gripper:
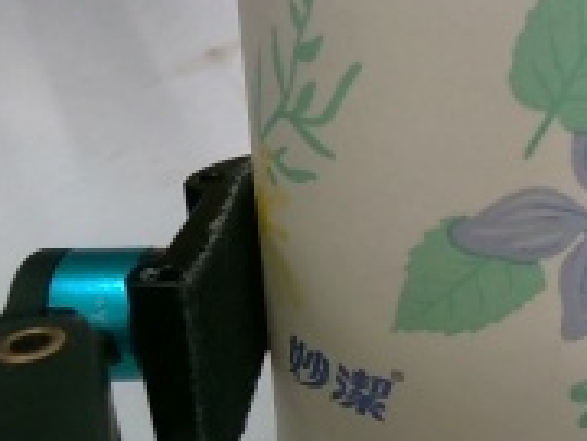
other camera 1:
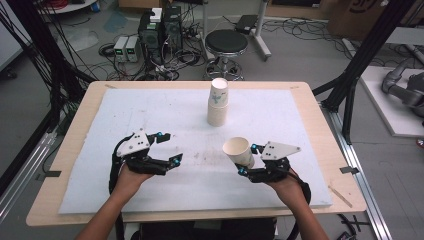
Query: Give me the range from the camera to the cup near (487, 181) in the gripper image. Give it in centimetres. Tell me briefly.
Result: Roughly 7.1 cm from the viewpoint.
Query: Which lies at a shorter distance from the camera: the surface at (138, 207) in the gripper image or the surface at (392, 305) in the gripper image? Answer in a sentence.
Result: The surface at (392, 305) in the gripper image is closest.
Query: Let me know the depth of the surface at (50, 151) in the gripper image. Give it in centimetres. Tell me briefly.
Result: Estimated at 25.9 cm.
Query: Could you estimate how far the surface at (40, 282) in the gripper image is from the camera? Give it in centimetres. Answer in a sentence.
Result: I'd say 8.7 cm.
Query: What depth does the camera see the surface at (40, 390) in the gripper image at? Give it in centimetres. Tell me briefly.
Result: Maybe 6.7 cm.
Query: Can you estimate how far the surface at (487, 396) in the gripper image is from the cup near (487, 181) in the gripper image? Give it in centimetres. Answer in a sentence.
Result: That's roughly 2.6 cm.
